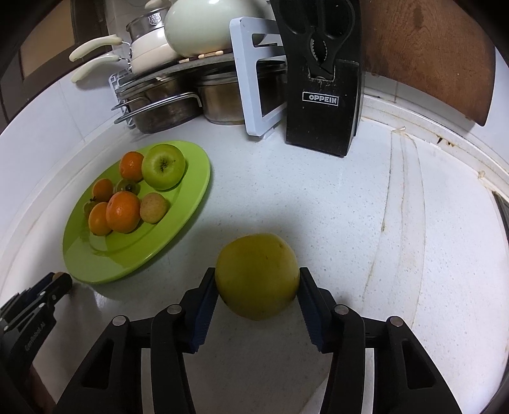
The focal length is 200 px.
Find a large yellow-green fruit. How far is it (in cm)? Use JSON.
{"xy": [257, 269], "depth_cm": 9.3}
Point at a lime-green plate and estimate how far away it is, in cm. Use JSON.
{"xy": [94, 259], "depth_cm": 14.4}
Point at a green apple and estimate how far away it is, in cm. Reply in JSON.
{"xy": [163, 167], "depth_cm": 17.6}
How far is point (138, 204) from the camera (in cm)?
16.0
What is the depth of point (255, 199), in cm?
18.6
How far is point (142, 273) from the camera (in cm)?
14.5
